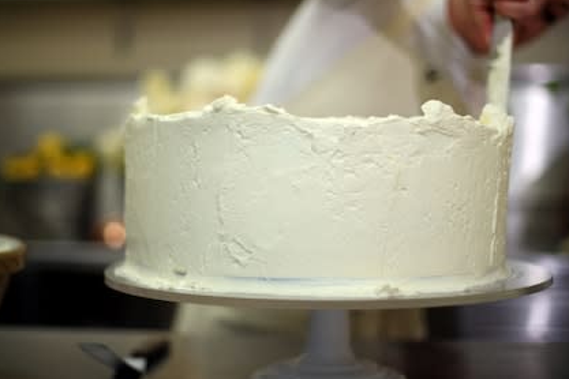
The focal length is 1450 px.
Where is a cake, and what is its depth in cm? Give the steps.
Pixel: (315, 201)
Edges: (127, 201), (506, 201)
Apparent span = 506 - 127 = 379 px
Actual span ~ 26.8 cm
Distance = focal length * actual span / apparent span = 1450 * 26.8 / 379 = 102.5 cm
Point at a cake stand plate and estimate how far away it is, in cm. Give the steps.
Pixel: (355, 301)
Edges: (109, 285), (551, 281)
Apparent span = sqrt((551 - 109)**2 + (285 - 281)**2) = 442 px
Actual span ~ 30.7 cm
Distance = focal length * actual span / apparent span = 1450 * 30.7 / 442 = 100.7 cm
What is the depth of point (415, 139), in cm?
102.5
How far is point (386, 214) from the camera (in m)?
1.012
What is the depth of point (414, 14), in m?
1.322
